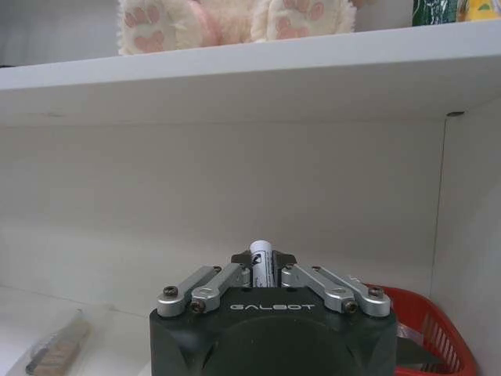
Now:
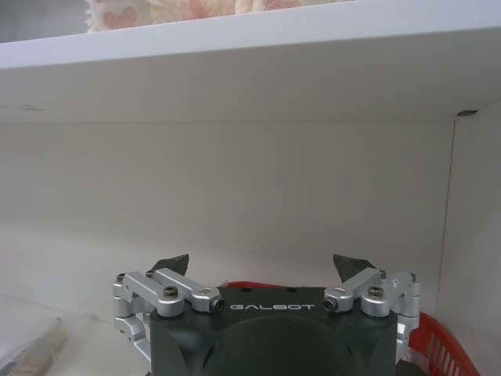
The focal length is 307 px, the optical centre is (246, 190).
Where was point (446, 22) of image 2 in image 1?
[429, 52]
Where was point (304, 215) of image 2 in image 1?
[308, 208]
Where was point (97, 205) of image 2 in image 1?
[112, 203]
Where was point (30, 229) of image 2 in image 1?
[48, 228]
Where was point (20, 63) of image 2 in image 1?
[62, 82]
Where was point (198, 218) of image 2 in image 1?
[209, 213]
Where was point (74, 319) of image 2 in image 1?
[94, 310]
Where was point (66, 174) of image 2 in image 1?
[81, 174]
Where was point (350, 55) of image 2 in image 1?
[351, 74]
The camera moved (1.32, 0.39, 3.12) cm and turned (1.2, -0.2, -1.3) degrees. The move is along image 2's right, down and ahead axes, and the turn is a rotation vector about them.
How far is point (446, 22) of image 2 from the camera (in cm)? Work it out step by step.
Match in image 1: (429, 52)
Lens distortion: small
Corrected for the turn = (429, 52) rotated by (-1.2, 0.2, 1.3) degrees = (432, 64)
Shift in y = 64 - 22 = 42 px
Pixels from centre = 64 - 190 = -126 px
Depth = (focal length * move down - pixels from centre * move ahead) / shift = (307 * 0.39 - (-126) * 3.12) / 42 = (119.73 - (-393.12)) / 42 = 512.85 / 42 = 12.2 cm
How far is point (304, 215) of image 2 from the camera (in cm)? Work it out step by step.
Match in image 1: (308, 208)
Lens distortion: small
Corrected for the turn = (308, 208) rotated by (-1.2, 0.2, 1.3) degrees = (309, 216)
Shift in x = 309 - 304 = 5 px, too small to triangulate
Estimated depth ~ 38.4 cm
